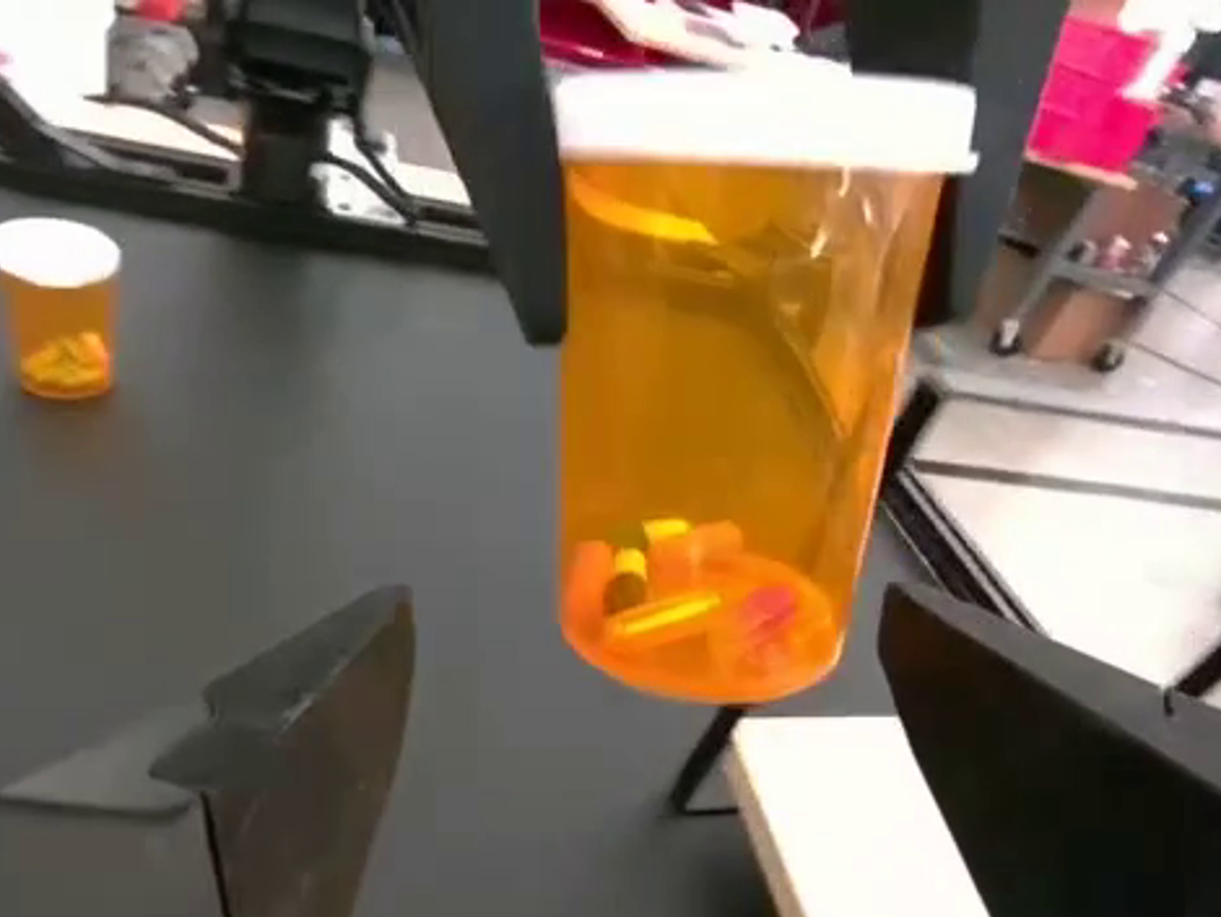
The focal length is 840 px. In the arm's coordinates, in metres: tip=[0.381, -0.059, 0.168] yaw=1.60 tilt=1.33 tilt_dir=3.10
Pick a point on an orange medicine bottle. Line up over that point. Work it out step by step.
Orange medicine bottle: pixel (739, 390)
Spot straight below the gripper: (647, 613)
Offset right in the picture ~ -0.002 m
Offset up in the picture ~ -0.005 m, after correcting for the viewing angle (in raw pixels, the point is above the landing spot)
Picture right, in the arm's axes = (cos(yaw), sin(yaw)) = (cos(1.60), sin(1.60)) = (-0.029, 1.000)
Picture up, in the arm's axes = (-sin(yaw), cos(yaw)) = (-1.000, -0.029)
Move = offset right * picture right + offset up * picture up = -0.002 * (-0.029, 1.000) + (-0.005) * (-1.000, -0.029) = (0.005, -0.002) m
Goal = tip + move = (0.381, -0.059) + (0.005, -0.002) = (0.386, -0.061) m
Distance to move = sqrt(0.005**2 + (-0.002)**2) = 0.005 m
Lined up already (within 0.02 m)? 0.005 < 0.02, so yes
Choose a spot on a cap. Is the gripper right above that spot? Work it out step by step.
Cap: pixel (765, 123)
Spot straight below the gripper: (647, 613)
Offset right in the picture ~ -0.009 m, after correcting for the viewing angle (in raw pixels, the point is right of the landing spot)
Offset up in the picture ~ -0.003 m
Picture right, in the arm's axes = (cos(yaw), sin(yaw)) = (cos(1.60), sin(1.60)) = (-0.029, 1.000)
Picture up, in the arm's axes = (-sin(yaw), cos(yaw)) = (-1.000, -0.029)
Move = offset right * picture right + offset up * picture up = -0.009 * (-0.029, 1.000) + (-0.003) * (-1.000, -0.029) = (0.003, -0.009) m
Goal = tip + move = (0.381, -0.059) + (0.003, -0.009) = (0.384, -0.068) m
Distance to move = sqrt(0.003**2 + (-0.009)**2) = 0.009 m
Lined up (within 0.02 m)? 0.009 < 0.02, so yes
